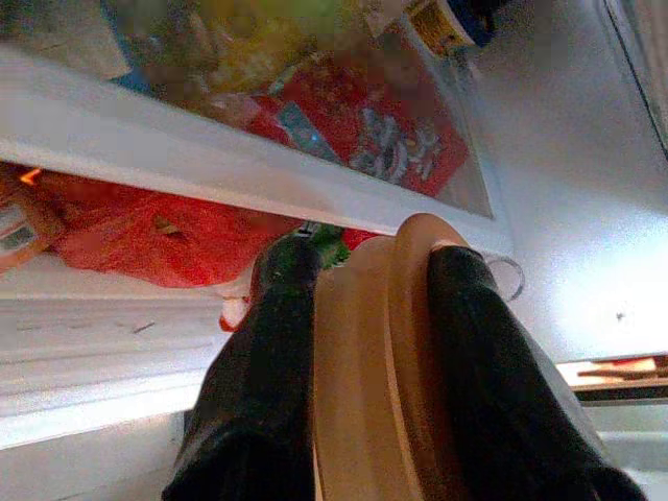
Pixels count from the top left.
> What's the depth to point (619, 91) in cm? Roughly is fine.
38 centimetres
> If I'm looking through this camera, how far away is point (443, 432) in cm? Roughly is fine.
7 centimetres
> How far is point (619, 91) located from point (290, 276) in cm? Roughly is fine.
42 centimetres
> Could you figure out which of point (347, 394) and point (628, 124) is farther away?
point (628, 124)
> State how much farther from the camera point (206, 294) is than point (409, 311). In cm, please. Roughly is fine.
30 centimetres
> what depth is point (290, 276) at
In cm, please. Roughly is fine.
8 centimetres
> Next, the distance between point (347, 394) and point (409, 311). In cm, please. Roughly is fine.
2 centimetres
